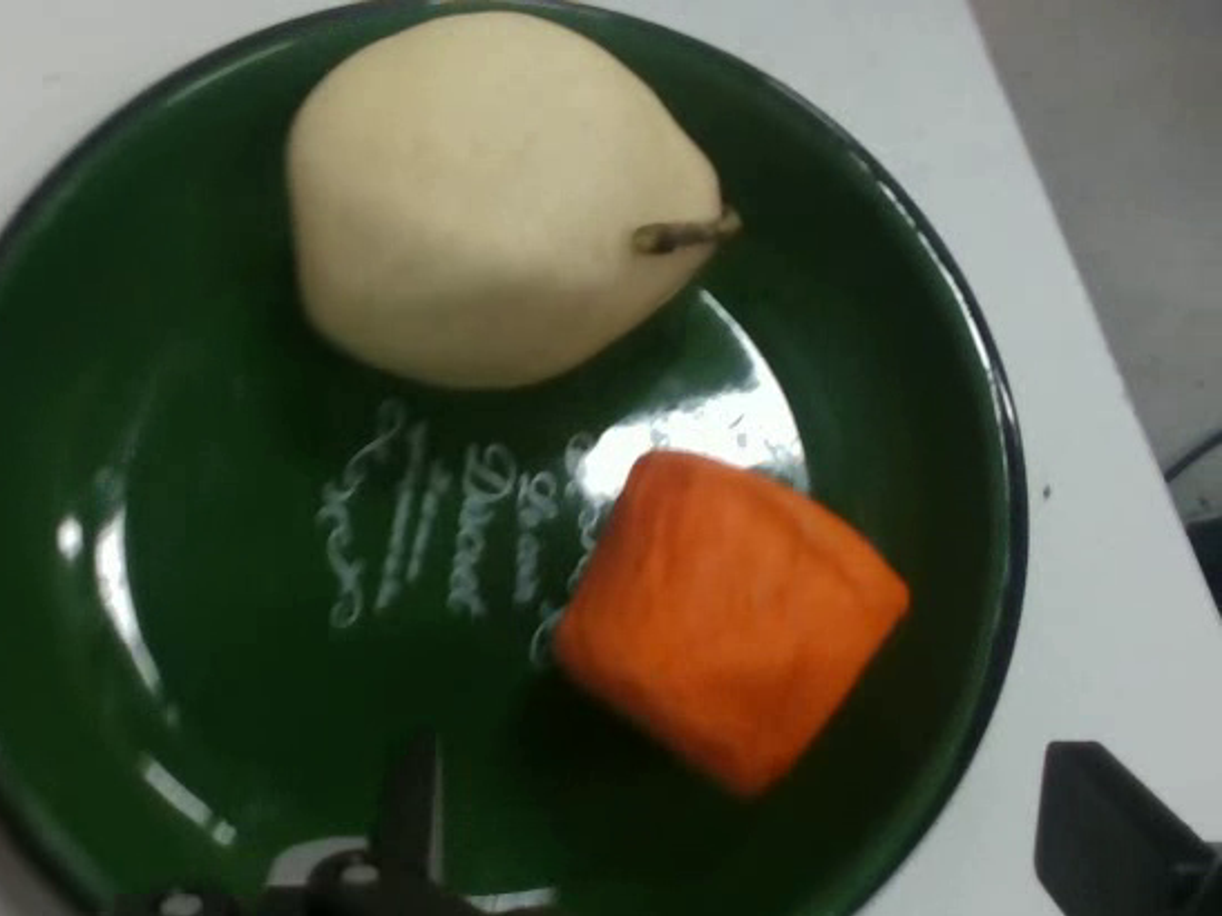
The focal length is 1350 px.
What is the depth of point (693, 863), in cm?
27.7
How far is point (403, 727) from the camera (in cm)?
29.3
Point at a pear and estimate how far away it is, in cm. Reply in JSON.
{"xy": [503, 202], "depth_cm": 26.7}
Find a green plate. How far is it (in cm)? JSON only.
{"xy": [222, 557], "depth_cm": 30.4}
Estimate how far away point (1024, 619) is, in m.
0.309
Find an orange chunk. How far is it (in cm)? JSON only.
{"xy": [727, 615], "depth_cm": 24.5}
